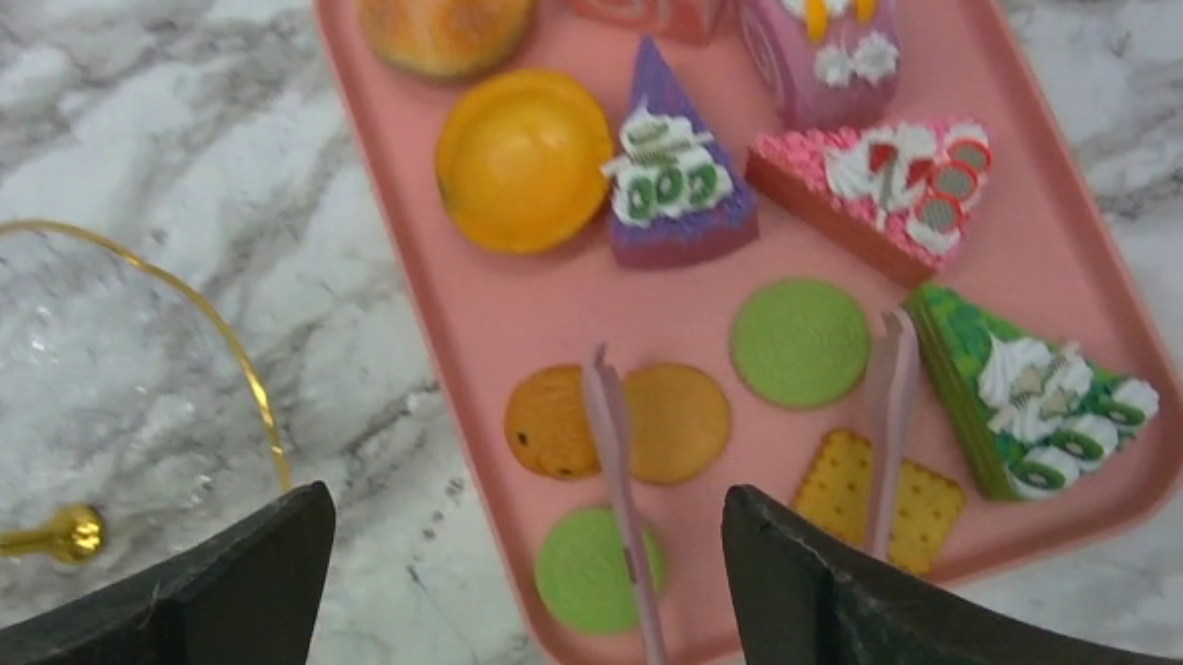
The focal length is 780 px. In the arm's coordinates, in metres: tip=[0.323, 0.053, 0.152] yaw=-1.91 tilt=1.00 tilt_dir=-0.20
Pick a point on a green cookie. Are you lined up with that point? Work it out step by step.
Green cookie: at (800, 334)
Where the gripper would land, going straight down: (602, 503)
Gap right in the image ≈ 0.064 m
Gap up in the image ≈ 0.054 m
Image right, in the arm's axes = (cos(yaw), sin(yaw)) = (cos(-1.91), sin(-1.91)) = (-0.333, -0.943)
Image up, in the arm's axes = (-sin(yaw), cos(yaw)) = (0.943, -0.333)
Move = gap right × image right + gap up × image up = 0.064 × (-0.333, -0.943) + 0.054 × (0.943, -0.333) = (0.030, -0.078) m
Goal = tip + move = (0.323, 0.053) + (0.030, -0.078) = (0.353, -0.025) m
Distance to move = √(0.030² + (-0.078)²) = 0.084 m
Lined up (within 0.02 m)? 0.084 ≥ 0.02, so no
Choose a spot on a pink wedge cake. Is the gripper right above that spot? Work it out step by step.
Pink wedge cake: at (894, 191)
Where the gripper would land, going straight down: (602, 503)
Gap right in the image ≈ 0.089 m
Gap up in the image ≈ 0.090 m
Image right, in the arm's axes = (cos(yaw), sin(yaw)) = (cos(-1.91), sin(-1.91)) = (-0.333, -0.943)
Image up, in the arm's axes = (-sin(yaw), cos(yaw)) = (0.943, -0.333)
Move = gap right × image right + gap up × image up = 0.089 × (-0.333, -0.943) + 0.090 × (0.943, -0.333) = (0.055, -0.114) m
Goal = tip + move = (0.323, 0.053) + (0.055, -0.114) = (0.378, -0.061) m
Distance to move = √(0.055² + (-0.114)²) = 0.127 m
Lined up (within 0.02 m)? 0.127 ≥ 0.02, so no
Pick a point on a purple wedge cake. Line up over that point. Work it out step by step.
Purple wedge cake: at (681, 209)
Where the gripper would land, going straight down: (602, 503)
Gap right in the image ≈ 0.027 m
Gap up in the image ≈ 0.090 m
Image right, in the arm's axes = (cos(yaw), sin(yaw)) = (cos(-1.91), sin(-1.91)) = (-0.333, -0.943)
Image up, in the arm's axes = (-sin(yaw), cos(yaw)) = (0.943, -0.333)
Move = gap right × image right + gap up × image up = 0.027 × (-0.333, -0.943) + 0.090 × (0.943, -0.333) = (0.076, -0.055) m
Goal = tip + move = (0.323, 0.053) + (0.076, -0.055) = (0.399, -0.002) m
Distance to move = √(0.076² + (-0.055)²) = 0.094 m
Already lined up (within 0.02 m)? 0.094 ≥ 0.02, so no
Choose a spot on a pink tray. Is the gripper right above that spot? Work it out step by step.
Pink tray: at (501, 318)
Where the gripper would land, going straight down: (602, 503)
Gap right in the image ≈ -0.042 m
Gap up in the image ≈ 0.068 m
Image right, in the arm's axes = (cos(yaw), sin(yaw)) = (cos(-1.91), sin(-1.91)) = (-0.333, -0.943)
Image up, in the arm's axes = (-sin(yaw), cos(yaw)) = (0.943, -0.333)
Move = gap right × image right + gap up × image up = -0.042 × (-0.333, -0.943) + 0.068 × (0.943, -0.333) = (0.078, 0.017) m
Goal = tip + move = (0.323, 0.053) + (0.078, 0.017) = (0.401, 0.070) m
Distance to move = √(0.078² + 0.017²) = 0.080 m
Lined up (within 0.02 m)? 0.080 ≥ 0.02, so no
